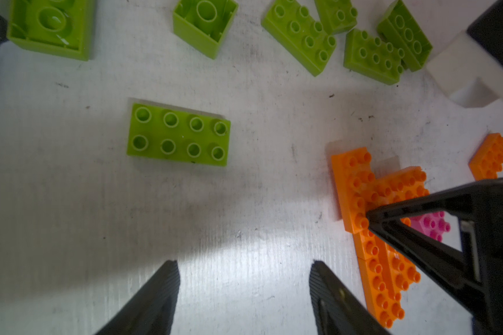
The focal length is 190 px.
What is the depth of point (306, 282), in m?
0.164
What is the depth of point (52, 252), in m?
0.112
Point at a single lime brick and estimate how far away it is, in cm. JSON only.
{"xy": [179, 134], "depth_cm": 12.6}
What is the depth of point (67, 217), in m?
0.114
